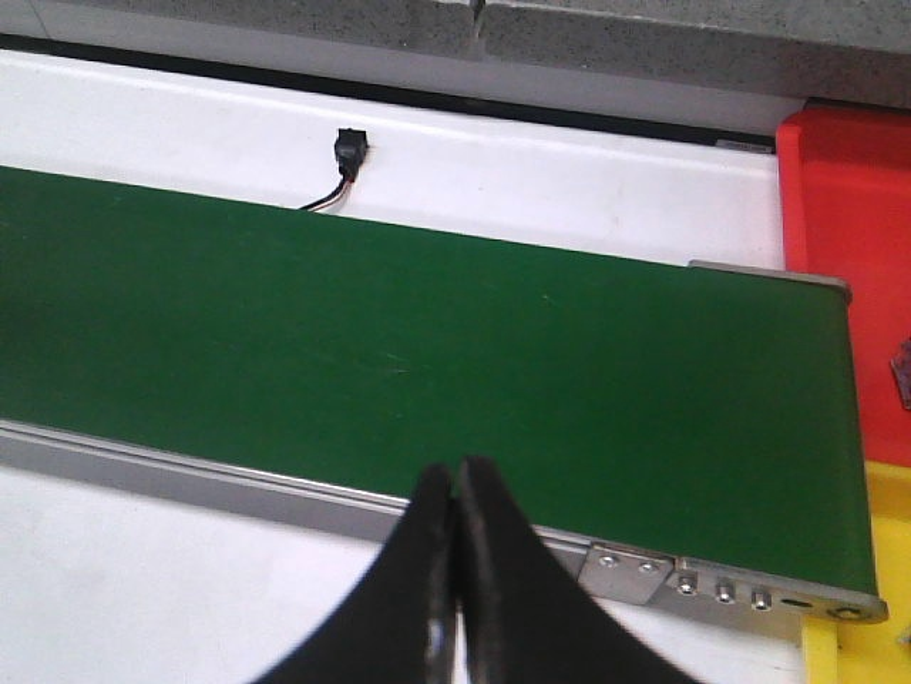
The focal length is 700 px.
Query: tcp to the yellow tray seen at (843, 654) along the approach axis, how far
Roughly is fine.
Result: 6 inches forward.
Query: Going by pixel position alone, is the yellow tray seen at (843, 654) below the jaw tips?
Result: Yes.
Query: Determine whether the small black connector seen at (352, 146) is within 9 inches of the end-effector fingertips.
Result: no
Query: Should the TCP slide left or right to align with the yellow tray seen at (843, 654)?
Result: The answer is right.
